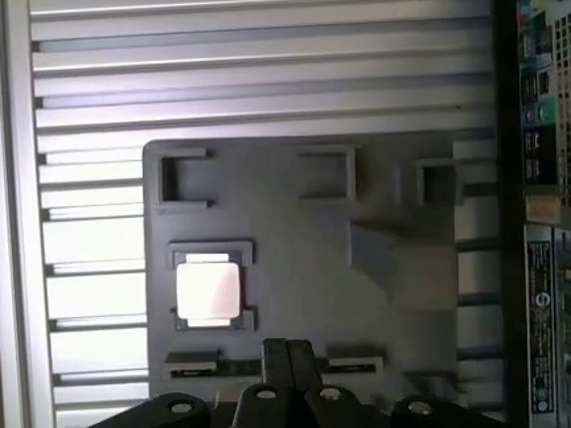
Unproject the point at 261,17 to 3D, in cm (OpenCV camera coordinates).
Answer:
(-1.7, -13.6, 35.4)

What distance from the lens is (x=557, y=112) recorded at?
315 mm

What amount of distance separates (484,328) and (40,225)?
12.55 inches

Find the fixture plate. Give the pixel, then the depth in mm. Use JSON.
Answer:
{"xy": [290, 215], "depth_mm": 356}

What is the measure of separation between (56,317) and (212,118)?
177mm

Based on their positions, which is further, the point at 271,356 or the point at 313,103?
the point at 313,103

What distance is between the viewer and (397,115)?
14.36 inches

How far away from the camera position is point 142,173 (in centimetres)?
35.1

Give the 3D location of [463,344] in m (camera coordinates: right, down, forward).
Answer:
(0.124, 0.091, 0.376)

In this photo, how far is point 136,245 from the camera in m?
0.35

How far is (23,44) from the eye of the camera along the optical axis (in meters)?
0.34

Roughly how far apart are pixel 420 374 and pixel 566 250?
12.5cm

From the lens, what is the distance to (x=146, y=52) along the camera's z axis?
350 mm

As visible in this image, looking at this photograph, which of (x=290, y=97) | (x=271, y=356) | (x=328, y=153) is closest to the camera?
(x=271, y=356)

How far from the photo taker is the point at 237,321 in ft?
1.13

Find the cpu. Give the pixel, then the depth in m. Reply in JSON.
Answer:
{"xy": [209, 292], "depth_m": 0.339}

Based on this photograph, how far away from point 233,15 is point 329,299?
8.13 inches

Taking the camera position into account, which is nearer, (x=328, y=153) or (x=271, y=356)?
(x=271, y=356)

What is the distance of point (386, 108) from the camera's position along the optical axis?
364mm
